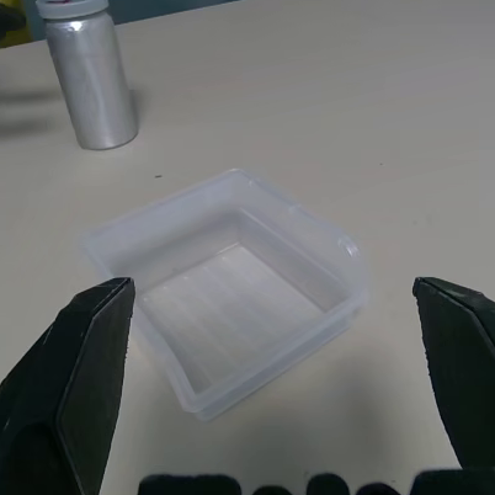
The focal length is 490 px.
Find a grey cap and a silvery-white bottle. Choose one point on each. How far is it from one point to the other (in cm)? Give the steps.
Grey cap: at (52, 8), depth ≈ 32.7 cm
Silvery-white bottle: at (79, 26), depth ≈ 33.5 cm
Gap across the image ≈ 1.8 cm
Depth gap = 33.5 − 32.7 = 0.8 cm
Distance = √(gap across the image² + depth gap²) = √(1.8² + 0.8²) = 2.0 cm
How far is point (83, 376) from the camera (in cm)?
8.6
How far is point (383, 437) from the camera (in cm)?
18.7
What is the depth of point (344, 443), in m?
0.187
